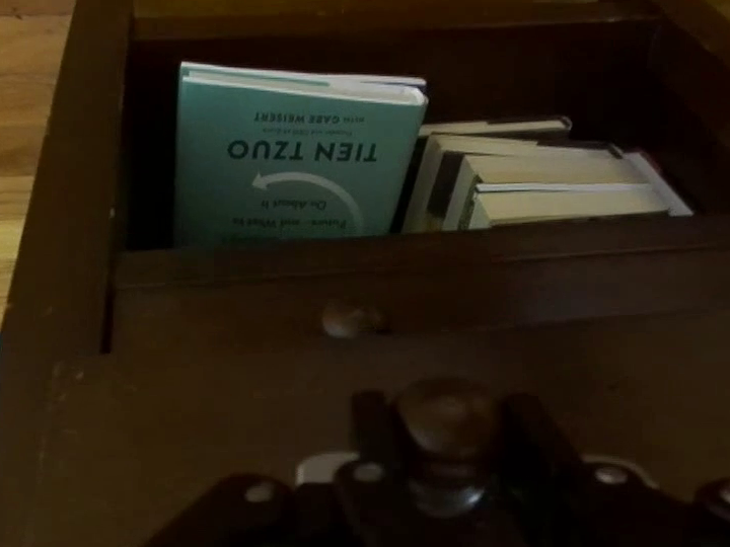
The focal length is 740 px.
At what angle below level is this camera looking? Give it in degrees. 50°
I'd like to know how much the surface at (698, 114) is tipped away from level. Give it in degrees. 89°
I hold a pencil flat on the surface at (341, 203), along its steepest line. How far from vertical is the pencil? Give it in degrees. 87°
